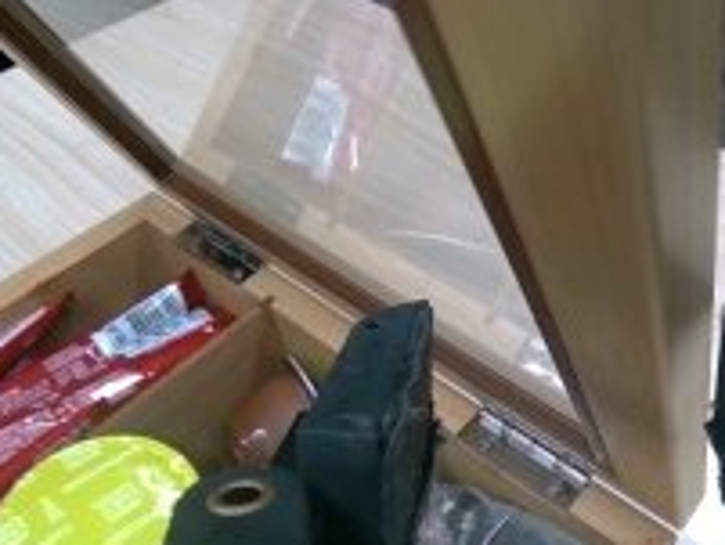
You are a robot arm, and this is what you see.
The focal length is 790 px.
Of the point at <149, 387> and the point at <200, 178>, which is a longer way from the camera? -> The point at <200, 178>
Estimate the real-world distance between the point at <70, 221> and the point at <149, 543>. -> Around 25.5cm
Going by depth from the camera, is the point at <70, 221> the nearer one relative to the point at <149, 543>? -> No
